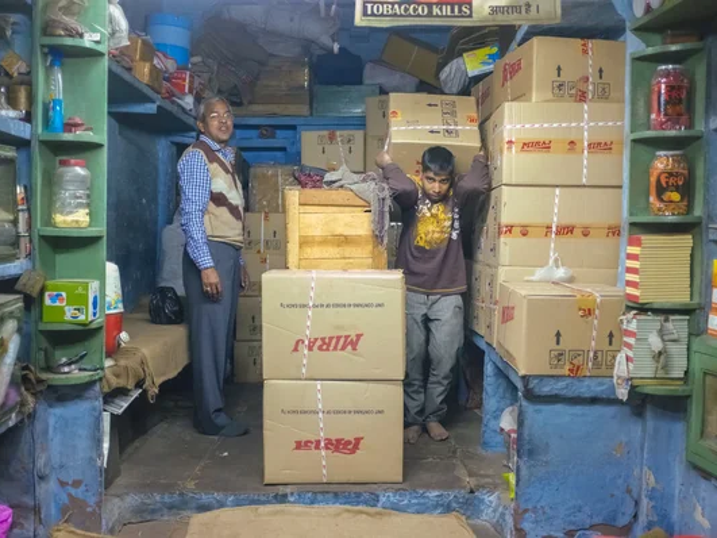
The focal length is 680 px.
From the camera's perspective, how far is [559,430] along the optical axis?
272 centimetres

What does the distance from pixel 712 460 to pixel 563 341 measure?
2.09 ft

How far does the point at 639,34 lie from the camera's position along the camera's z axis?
261 centimetres

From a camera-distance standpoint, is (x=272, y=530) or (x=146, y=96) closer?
(x=272, y=530)

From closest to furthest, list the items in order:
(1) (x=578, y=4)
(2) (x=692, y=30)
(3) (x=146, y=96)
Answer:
(2) (x=692, y=30) → (1) (x=578, y=4) → (3) (x=146, y=96)

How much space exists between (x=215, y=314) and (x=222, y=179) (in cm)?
70

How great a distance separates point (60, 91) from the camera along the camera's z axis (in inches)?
107

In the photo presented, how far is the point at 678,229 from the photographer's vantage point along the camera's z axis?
8.61 ft

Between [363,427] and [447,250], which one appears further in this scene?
[447,250]

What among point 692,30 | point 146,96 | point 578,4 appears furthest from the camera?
point 146,96

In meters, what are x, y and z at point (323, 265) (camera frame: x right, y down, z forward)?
(-0.16, -0.02, 3.17)

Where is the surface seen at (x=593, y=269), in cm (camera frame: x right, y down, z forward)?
(109, 0, 320)

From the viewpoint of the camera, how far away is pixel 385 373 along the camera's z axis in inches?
113

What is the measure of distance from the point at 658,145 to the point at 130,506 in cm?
258

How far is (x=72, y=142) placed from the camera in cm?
271

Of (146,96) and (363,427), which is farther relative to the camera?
(146,96)

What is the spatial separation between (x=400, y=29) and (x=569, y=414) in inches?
167

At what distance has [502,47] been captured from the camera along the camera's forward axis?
3941mm

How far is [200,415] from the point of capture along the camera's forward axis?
360cm

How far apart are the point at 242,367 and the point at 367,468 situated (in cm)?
224

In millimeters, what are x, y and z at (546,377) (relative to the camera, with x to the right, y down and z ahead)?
(732, 424, 2680)

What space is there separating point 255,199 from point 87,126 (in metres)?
2.42

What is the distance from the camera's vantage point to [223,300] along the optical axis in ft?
11.6
